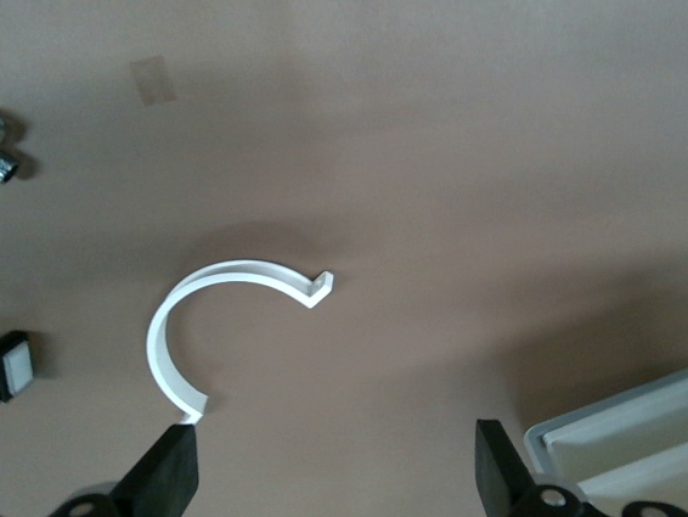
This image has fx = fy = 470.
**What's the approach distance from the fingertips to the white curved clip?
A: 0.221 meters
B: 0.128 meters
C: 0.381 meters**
A

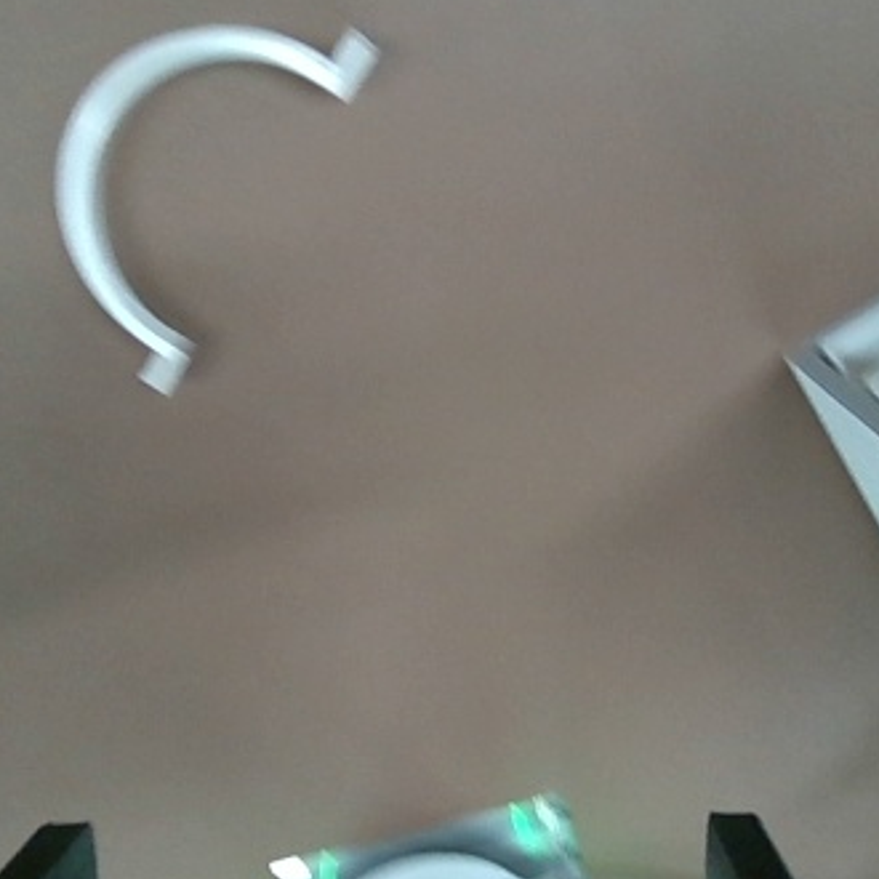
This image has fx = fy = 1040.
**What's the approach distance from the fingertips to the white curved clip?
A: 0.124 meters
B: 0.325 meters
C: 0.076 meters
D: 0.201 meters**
B

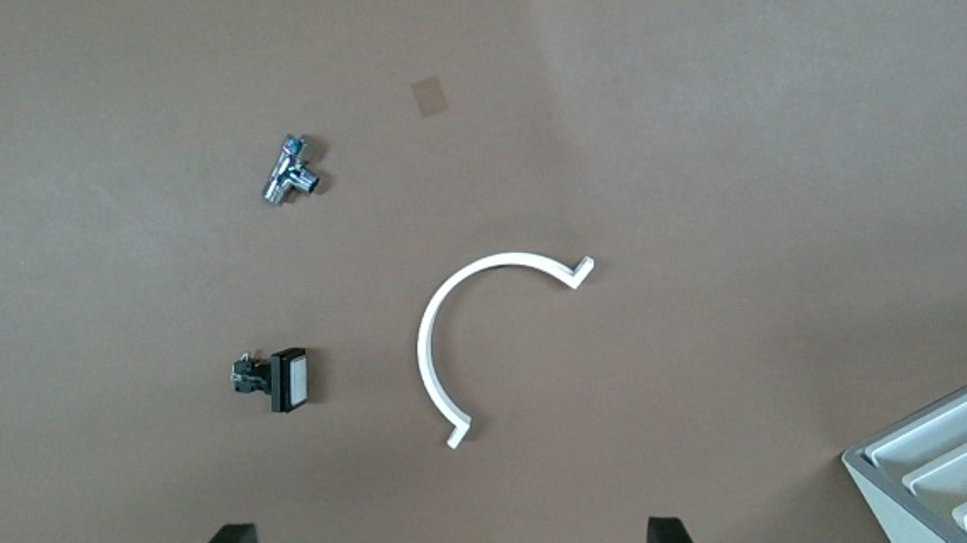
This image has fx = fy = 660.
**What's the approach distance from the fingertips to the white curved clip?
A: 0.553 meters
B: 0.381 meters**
B

